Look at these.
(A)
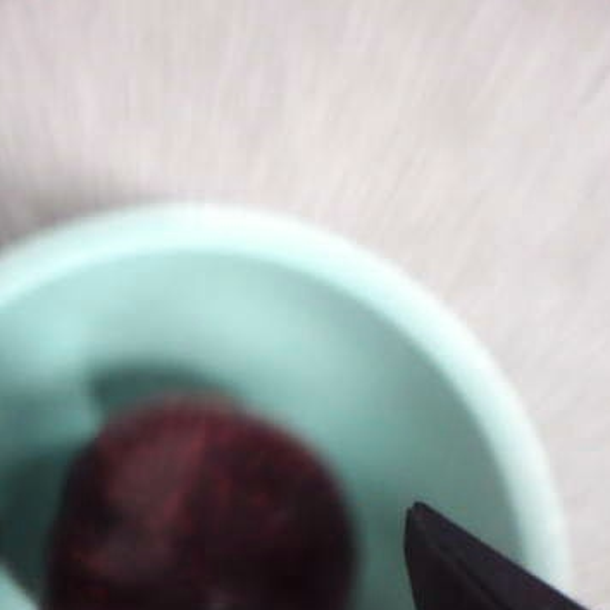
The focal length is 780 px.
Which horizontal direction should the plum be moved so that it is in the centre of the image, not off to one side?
right
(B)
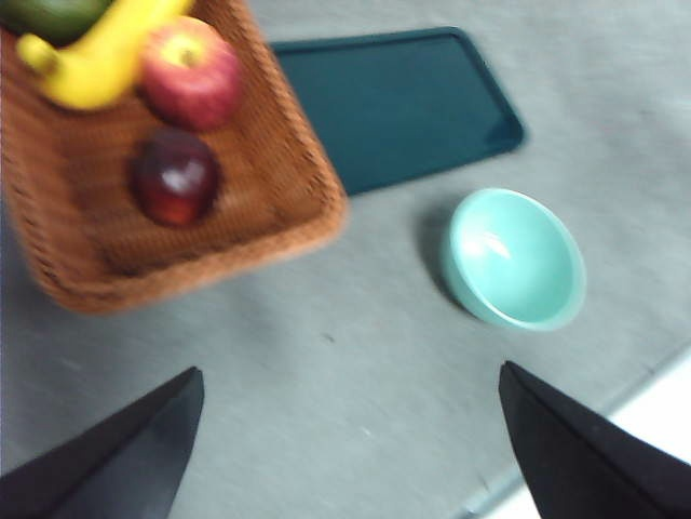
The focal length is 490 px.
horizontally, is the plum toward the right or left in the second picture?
left
